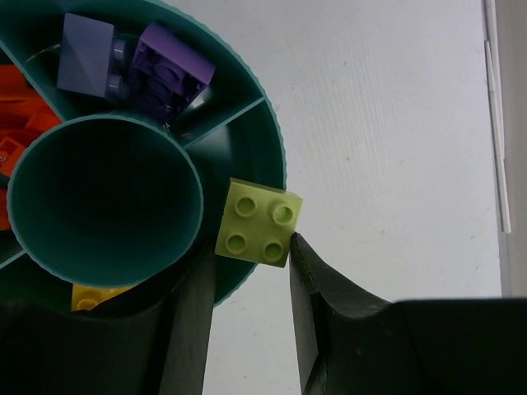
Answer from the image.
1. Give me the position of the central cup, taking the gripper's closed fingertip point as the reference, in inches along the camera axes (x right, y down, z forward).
[-3.4, -0.9, 1.3]
